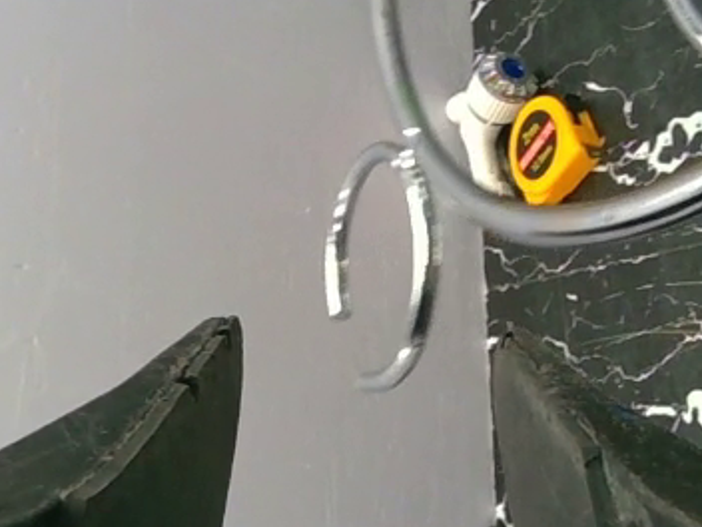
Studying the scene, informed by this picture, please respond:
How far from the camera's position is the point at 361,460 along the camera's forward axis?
52.2 cm

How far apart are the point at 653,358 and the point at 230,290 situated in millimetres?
237

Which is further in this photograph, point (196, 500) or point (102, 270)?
point (102, 270)

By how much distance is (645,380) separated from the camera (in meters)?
0.43

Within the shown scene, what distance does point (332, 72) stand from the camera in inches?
21.93

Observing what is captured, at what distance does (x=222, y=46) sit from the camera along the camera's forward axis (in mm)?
530

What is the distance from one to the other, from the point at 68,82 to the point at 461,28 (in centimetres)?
27.1

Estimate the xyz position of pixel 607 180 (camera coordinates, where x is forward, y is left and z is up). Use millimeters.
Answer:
(459, -139, 45)

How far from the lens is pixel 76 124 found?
1.600ft

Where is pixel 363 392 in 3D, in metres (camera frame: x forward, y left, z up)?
(0.530, -0.009, -0.078)

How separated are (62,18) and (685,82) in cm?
34.2

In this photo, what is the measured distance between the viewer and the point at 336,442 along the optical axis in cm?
51.8

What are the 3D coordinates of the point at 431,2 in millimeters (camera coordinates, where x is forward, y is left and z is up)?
(597, -57, 183)

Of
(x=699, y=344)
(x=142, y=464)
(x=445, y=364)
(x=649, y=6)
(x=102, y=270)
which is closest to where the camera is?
(x=142, y=464)

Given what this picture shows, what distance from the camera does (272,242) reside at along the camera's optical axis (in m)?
0.52

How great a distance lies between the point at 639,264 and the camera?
1.427 ft

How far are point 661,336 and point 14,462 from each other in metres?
0.38

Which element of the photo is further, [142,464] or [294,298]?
[294,298]

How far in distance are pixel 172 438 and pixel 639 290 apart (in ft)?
1.23

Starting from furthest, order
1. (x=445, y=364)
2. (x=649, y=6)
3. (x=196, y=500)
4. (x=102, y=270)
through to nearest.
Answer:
(x=445, y=364)
(x=102, y=270)
(x=649, y=6)
(x=196, y=500)

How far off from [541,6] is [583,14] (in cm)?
4.3

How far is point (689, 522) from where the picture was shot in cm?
6.6

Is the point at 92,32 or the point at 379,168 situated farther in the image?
the point at 379,168
